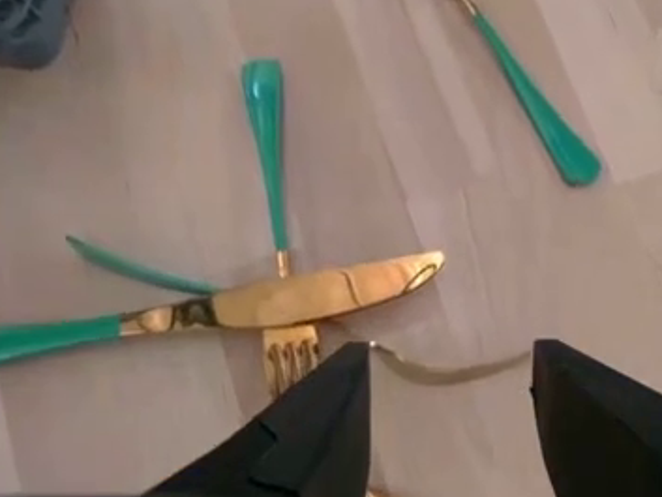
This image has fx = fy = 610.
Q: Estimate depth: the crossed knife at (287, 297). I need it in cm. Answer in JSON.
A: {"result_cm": 24.7}
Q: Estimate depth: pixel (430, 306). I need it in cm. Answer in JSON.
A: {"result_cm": 26.1}
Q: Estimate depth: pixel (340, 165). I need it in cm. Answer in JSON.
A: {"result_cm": 28.1}
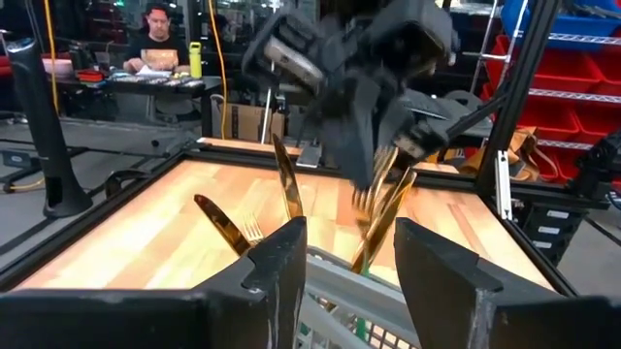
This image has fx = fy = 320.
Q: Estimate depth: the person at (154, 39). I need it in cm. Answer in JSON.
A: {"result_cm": 250.9}
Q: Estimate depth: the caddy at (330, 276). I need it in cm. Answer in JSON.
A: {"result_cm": 16.0}
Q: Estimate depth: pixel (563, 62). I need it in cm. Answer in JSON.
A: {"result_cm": 204.7}
